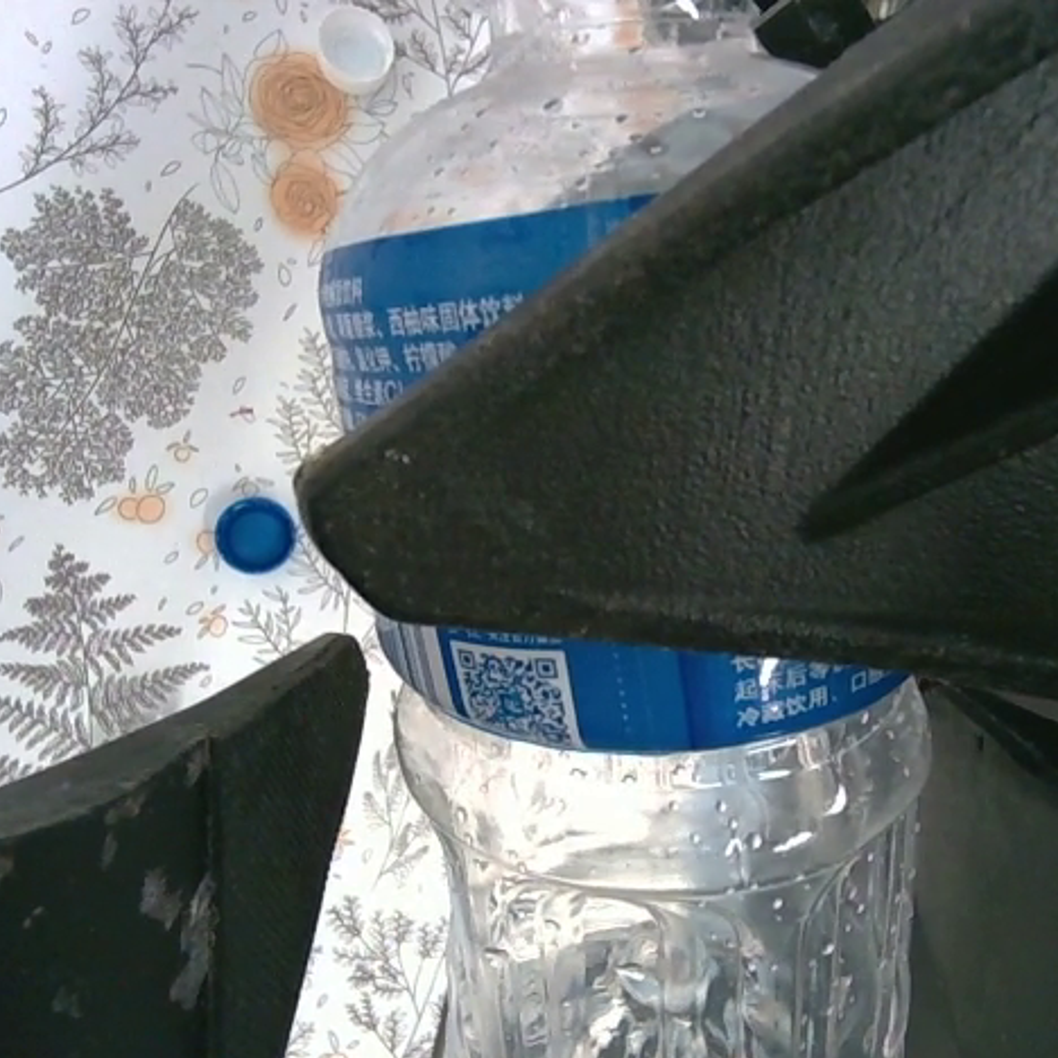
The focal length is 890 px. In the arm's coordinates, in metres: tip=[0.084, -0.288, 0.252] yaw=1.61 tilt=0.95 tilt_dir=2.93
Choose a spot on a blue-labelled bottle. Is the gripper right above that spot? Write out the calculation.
Blue-labelled bottle: at (661, 792)
Going straight down, the gripper lands at: (429, 608)
Offset right in the picture ≈ -0.014 m (measured in the arm's xy plane; from this camera angle, the point appears right of the landing spot)
Offset up in the picture ≈ -0.008 m
Picture right, in the arm's axes = (cos(yaw), sin(yaw)) = (cos(1.61), sin(1.61)) = (-0.039, 0.999)
Picture up, in the arm's axes = (-sin(yaw), cos(yaw)) = (-0.999, -0.039)
Move = offset right × picture right + offset up × picture up = -0.014 × (-0.039, 0.999) + (-0.008) × (-0.999, -0.039) = (0.009, -0.014) m
New position = tip + move = (0.084, -0.288) + (0.009, -0.014) = (0.093, -0.302) m
Length of the move = √(0.009² + (-0.014)²) = 0.017 m
Lined up (within 0.02 m)? 0.017 < 0.02, so yes
